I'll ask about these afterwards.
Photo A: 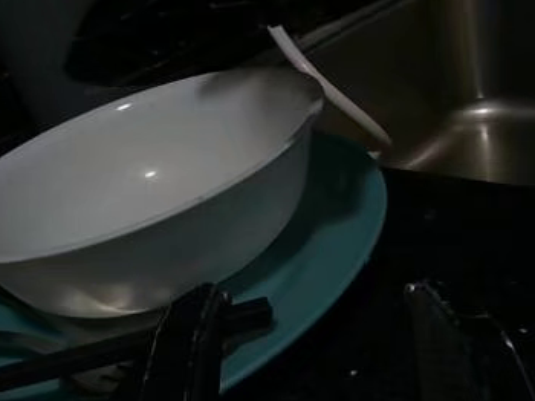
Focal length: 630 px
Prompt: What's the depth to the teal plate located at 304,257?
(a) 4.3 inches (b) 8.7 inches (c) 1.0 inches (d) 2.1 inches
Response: b

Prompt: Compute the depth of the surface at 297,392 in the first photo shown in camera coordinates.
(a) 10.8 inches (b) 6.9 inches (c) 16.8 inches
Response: b

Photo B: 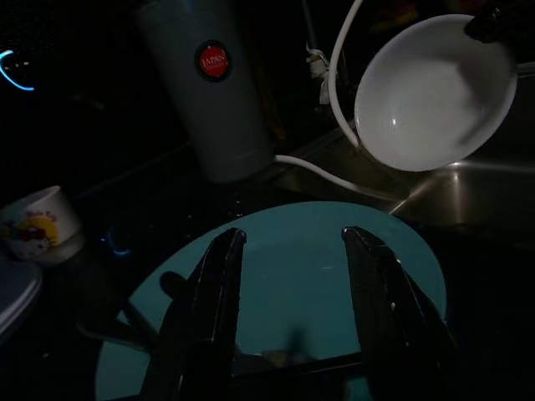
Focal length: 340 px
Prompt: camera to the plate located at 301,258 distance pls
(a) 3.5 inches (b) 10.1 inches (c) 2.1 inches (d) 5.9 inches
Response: b

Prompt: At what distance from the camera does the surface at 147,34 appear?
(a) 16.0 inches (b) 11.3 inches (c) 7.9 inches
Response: a

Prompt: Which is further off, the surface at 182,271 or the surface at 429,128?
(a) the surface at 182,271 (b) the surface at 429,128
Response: b

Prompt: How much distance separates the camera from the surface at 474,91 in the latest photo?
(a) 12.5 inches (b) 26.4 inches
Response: a

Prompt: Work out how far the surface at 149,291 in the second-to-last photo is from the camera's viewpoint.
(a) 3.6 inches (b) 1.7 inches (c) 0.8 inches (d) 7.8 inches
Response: d

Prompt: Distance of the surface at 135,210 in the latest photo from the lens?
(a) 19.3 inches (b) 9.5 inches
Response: a

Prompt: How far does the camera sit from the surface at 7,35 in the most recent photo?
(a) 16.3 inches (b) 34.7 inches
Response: a

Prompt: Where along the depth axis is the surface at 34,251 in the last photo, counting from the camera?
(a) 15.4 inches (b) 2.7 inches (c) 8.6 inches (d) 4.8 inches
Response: a

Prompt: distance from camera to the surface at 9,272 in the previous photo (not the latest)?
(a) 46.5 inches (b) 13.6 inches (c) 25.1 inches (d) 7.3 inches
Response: d

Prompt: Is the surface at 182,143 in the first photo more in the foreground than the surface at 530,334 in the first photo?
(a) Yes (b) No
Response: b

